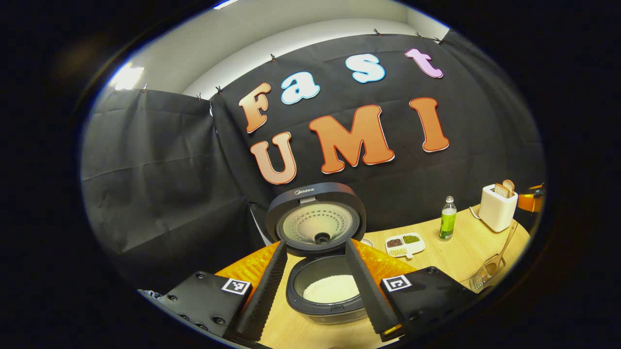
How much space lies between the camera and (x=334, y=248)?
0.372 metres

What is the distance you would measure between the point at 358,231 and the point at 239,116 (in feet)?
3.563

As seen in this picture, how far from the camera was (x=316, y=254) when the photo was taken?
0.388 metres

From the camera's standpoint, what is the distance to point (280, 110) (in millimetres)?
826

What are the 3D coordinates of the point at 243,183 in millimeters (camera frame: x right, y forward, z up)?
(-509, 1083, -67)

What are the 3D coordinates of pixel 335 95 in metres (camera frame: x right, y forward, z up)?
(0.125, 0.678, 0.460)

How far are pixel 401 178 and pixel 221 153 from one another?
1.201 m

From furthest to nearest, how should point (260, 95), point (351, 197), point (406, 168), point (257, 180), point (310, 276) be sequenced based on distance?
1. point (257, 180)
2. point (260, 95)
3. point (406, 168)
4. point (310, 276)
5. point (351, 197)

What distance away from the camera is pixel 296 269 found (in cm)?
36.9

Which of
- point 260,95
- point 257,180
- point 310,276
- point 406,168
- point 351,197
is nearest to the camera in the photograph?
point 351,197

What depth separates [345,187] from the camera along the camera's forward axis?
0.301 m

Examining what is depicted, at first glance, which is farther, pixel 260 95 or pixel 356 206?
pixel 260 95

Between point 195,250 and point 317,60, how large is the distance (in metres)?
1.395

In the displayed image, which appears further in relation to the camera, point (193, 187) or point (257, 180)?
point (257, 180)

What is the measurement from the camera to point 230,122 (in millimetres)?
999

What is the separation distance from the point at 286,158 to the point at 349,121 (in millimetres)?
416

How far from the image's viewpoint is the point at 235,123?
100.1cm

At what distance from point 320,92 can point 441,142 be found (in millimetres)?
673

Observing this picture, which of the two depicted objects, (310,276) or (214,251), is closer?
(310,276)

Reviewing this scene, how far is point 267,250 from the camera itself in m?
0.121

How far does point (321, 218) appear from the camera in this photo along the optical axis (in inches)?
13.43

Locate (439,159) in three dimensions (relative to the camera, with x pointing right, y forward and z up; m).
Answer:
(0.607, 0.546, 0.086)

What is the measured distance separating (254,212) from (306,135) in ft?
2.577
